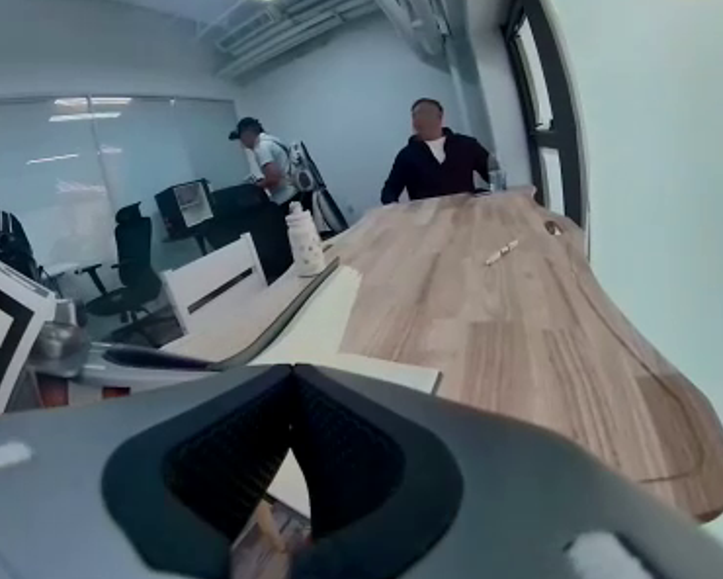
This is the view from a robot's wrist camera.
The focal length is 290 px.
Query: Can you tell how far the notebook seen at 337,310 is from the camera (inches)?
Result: 22.2 inches
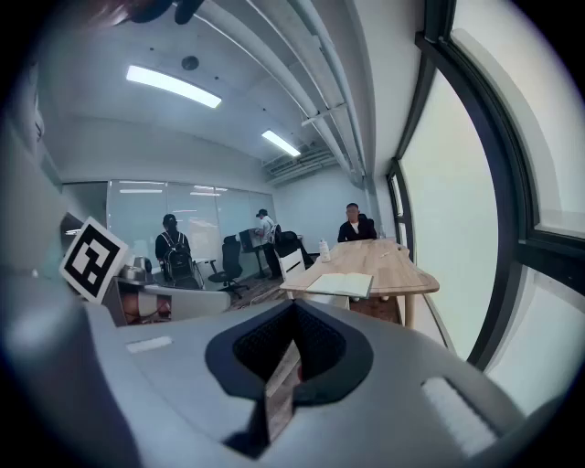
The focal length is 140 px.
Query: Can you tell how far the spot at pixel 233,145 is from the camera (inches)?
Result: 117.5 inches
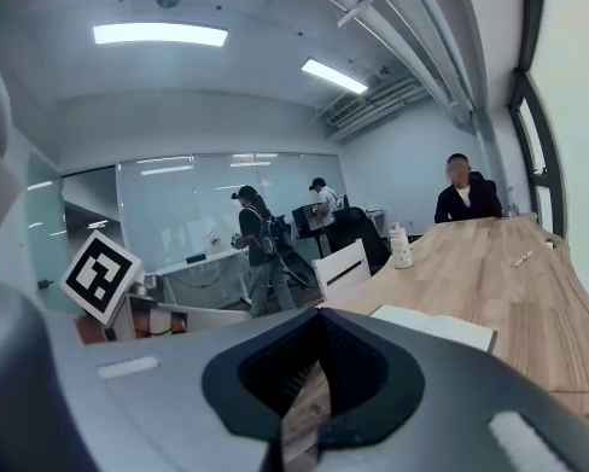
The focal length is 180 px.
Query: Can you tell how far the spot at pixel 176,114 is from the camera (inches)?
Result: 90.8 inches
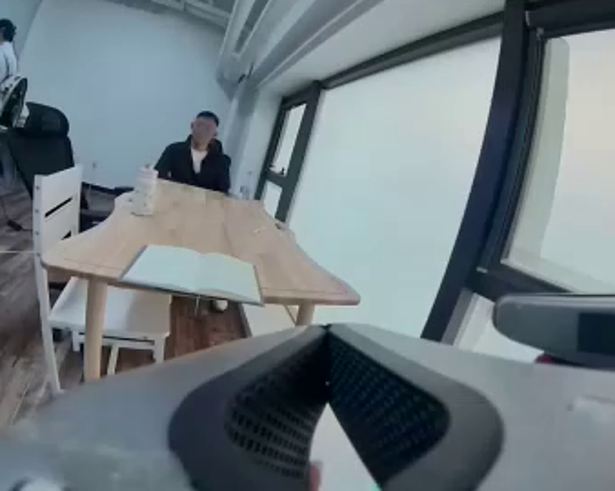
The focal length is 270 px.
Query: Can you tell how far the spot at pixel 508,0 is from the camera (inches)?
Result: 20.7 inches
